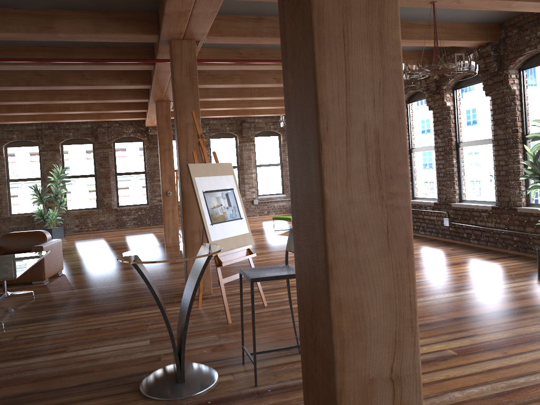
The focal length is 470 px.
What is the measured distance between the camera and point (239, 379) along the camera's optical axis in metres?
3.24

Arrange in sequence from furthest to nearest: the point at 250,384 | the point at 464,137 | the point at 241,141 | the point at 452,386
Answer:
the point at 241,141
the point at 464,137
the point at 250,384
the point at 452,386

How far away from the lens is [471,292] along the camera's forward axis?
5013mm

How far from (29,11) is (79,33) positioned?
544 millimetres

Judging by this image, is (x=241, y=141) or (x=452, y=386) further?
(x=241, y=141)

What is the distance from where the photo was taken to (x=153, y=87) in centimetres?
830

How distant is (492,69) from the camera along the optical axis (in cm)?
690

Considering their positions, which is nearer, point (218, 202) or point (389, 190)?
point (389, 190)

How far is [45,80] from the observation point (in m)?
7.85

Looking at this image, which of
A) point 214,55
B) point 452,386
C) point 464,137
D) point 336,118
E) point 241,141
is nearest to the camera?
point 336,118

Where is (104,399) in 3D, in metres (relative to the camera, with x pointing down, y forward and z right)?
(1.44, 3.07, -1.09)

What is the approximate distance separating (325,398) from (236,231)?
356cm

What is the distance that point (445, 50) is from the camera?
15.1ft

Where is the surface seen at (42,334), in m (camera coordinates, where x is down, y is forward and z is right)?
(1.49, 4.54, -2.21)

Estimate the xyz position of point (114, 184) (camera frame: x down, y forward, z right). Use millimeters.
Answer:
(103, 14204, -4722)

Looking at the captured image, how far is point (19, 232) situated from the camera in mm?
7536

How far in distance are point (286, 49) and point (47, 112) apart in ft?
34.1

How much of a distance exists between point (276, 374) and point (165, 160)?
23.4ft

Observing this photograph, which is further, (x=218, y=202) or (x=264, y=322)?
(x=218, y=202)

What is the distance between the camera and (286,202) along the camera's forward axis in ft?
51.3

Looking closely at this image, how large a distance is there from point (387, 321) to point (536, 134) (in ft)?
16.1

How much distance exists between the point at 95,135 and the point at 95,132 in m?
0.11

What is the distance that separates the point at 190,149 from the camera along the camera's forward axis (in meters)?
5.60
